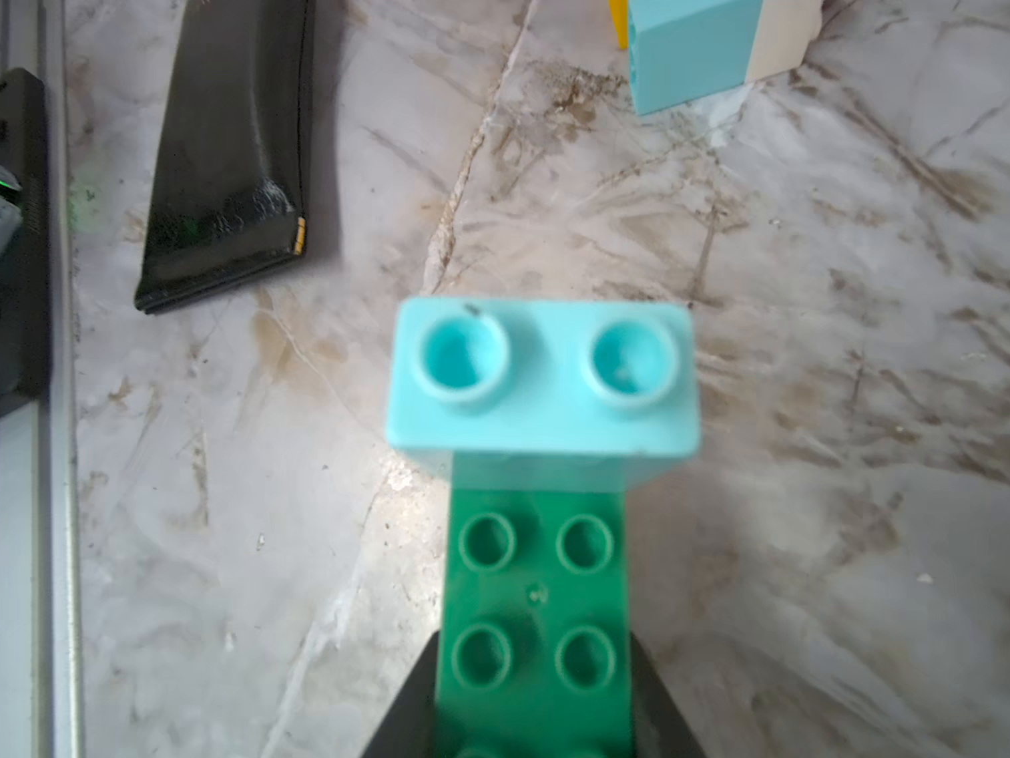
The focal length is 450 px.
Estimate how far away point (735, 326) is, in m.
0.14
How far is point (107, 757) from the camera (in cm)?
15.2
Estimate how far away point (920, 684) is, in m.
0.11
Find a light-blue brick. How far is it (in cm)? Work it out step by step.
Pixel: (691, 40)
Edges: (629, 57), (750, 57)
Span in pixels = 750 - 629 = 121 px
Actual span ≈ 4.2 cm
Depth = focal length × actual span / span in pixels = 450 × 4.2 / 121 = 15.6 cm
